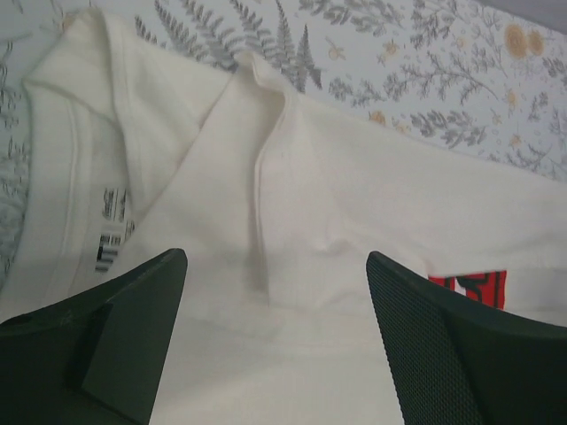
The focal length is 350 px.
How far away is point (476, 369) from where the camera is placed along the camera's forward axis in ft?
0.220

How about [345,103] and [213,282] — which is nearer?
[213,282]

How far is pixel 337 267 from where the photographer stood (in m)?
0.270

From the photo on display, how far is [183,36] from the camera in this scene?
0.224 m

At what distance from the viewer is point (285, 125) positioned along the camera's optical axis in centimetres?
25.4

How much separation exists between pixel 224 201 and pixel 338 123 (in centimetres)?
11.4

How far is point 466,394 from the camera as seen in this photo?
0.071 meters

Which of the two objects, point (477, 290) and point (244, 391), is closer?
point (244, 391)

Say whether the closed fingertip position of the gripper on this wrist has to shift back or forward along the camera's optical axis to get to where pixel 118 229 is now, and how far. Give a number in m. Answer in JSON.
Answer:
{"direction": "forward", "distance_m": 0.054}

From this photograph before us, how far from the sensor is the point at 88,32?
0.656ft

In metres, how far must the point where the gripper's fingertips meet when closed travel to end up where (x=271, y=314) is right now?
0.109

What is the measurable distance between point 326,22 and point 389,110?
3.49 inches

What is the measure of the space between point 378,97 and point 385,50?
4.4cm

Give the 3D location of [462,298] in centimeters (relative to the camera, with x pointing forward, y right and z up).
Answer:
(9.3, 5.0, -2.3)

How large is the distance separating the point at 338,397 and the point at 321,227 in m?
0.132

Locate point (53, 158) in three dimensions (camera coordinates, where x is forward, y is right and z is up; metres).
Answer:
(0.191, -0.124, 0.032)

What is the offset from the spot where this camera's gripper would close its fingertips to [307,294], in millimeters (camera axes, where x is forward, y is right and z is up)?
(108, 25, -40)

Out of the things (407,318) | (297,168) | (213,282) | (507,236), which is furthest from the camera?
(507,236)

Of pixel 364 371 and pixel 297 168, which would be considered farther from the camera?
pixel 364 371

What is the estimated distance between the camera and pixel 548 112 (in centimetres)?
40.9

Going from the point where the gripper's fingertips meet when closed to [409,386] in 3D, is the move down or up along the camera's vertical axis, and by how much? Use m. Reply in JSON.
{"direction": "down", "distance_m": 0.032}

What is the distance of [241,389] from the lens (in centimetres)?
23.3

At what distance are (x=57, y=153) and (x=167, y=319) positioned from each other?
126 millimetres

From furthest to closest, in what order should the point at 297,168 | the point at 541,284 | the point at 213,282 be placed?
the point at 541,284
the point at 297,168
the point at 213,282

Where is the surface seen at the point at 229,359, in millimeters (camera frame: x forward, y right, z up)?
(231, -31, -96)

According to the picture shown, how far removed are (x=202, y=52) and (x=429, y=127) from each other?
0.213m

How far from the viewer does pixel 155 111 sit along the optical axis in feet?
0.705
